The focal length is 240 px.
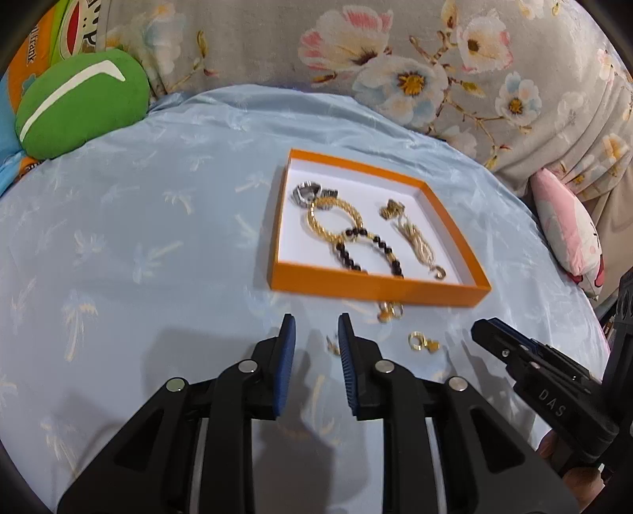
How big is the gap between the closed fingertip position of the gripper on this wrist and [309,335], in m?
0.033

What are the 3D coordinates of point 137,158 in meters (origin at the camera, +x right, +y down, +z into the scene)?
(-0.264, -0.145, 0.266)

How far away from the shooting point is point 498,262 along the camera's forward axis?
0.299 meters

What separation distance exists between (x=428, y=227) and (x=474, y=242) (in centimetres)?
8.5

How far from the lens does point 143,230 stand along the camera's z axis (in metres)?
0.182

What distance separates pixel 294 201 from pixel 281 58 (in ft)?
1.274

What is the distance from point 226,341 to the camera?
0.139 m

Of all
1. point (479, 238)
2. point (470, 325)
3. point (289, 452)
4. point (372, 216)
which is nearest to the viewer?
point (289, 452)

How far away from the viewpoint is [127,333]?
0.118 metres

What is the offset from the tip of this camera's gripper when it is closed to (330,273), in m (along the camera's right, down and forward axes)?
(0.010, -0.023, 0.035)

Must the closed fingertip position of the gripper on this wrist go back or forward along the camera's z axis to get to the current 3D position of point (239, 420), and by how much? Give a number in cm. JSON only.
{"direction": "back", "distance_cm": 7.8}

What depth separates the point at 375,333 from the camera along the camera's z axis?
0.559 feet

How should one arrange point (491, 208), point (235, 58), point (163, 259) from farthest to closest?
point (491, 208)
point (235, 58)
point (163, 259)

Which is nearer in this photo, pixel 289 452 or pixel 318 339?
pixel 289 452

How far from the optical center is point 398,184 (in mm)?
338

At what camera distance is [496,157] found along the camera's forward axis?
0.519 meters

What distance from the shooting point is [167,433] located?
0.140ft

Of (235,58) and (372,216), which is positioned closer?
(372,216)

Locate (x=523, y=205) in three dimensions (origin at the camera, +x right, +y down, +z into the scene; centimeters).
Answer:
(60.6, -15.0, 50.9)

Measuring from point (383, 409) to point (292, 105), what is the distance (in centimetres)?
50.0

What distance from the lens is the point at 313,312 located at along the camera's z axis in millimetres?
172

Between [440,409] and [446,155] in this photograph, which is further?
[446,155]

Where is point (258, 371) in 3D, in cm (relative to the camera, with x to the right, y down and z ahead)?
(-1.9, 3.8, 7.4)

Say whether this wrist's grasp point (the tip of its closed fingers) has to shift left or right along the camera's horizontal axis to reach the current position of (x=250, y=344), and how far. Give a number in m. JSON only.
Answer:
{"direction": "left", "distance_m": 0.041}

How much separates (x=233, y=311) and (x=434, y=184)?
1.371ft

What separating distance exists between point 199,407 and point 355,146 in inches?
18.00

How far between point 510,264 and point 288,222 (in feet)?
1.176
